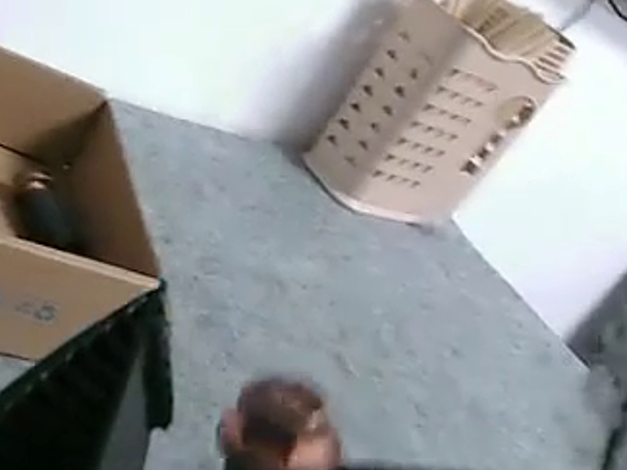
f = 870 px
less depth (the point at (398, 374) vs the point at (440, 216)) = point at (398, 374)
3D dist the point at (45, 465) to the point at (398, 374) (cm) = 42
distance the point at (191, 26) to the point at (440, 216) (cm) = 28
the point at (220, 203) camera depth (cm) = 54
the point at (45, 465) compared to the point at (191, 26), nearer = point at (45, 465)
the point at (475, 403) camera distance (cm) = 54
